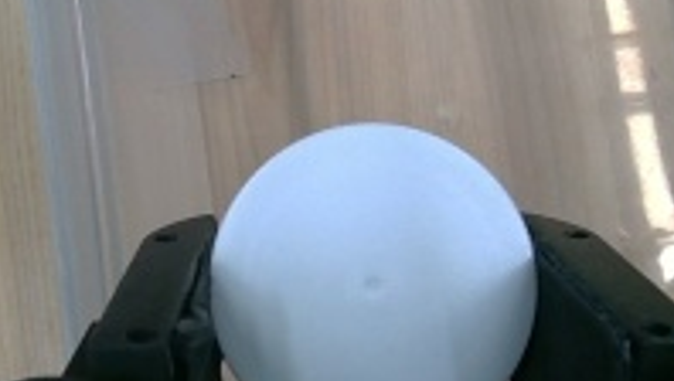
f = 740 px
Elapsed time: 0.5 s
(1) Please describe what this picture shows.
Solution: A pale, rounded object is positioned between two black gripper fingers above a surface with a wood-grain appearance.
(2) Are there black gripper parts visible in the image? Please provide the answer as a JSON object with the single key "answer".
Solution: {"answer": "yes"}
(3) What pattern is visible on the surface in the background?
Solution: The surface displays a wood-grain pattern.
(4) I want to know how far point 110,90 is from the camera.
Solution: About 208 millimetres from the camera.
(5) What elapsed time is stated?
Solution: The stated elapsed time is 0.5 s.
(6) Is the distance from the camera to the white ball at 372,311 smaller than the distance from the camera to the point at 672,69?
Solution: yep
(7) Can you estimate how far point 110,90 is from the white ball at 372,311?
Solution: Around 150 millimetres, point to point.
